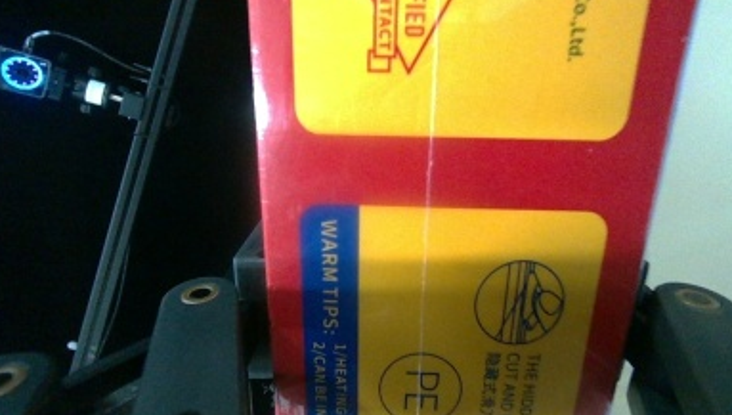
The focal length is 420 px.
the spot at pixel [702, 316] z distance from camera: 64 millimeters
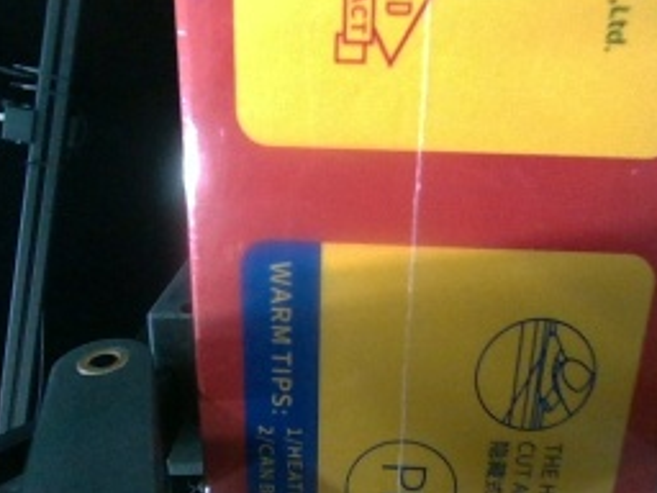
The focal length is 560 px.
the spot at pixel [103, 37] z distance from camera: 748 millimeters
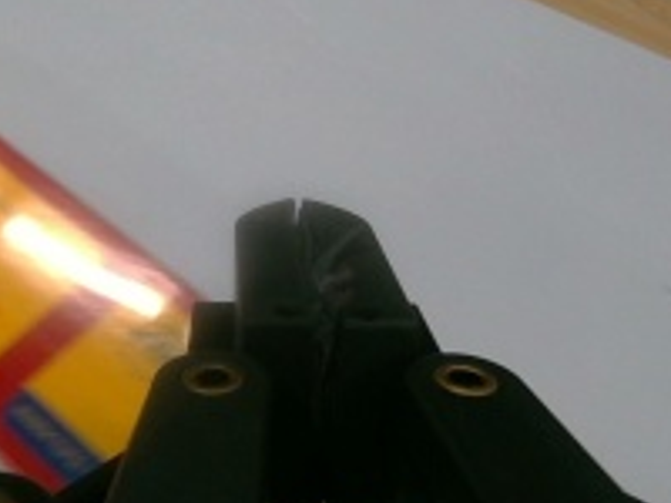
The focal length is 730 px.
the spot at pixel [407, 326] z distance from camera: 83 millimeters
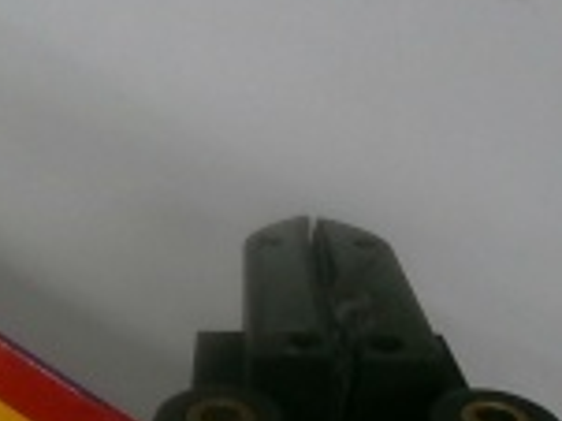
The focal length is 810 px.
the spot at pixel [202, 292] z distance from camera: 157 millimeters
